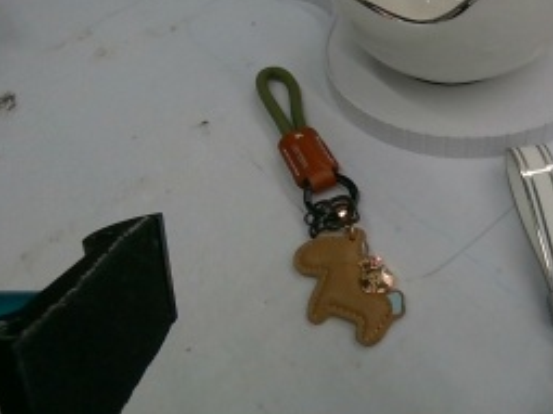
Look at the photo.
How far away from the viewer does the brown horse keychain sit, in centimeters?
Approx. 21.4 cm
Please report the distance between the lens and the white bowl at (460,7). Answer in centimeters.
Approx. 18.3 cm
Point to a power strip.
I don't see a power strip.
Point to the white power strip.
This image doesn't seem to have a white power strip in it.
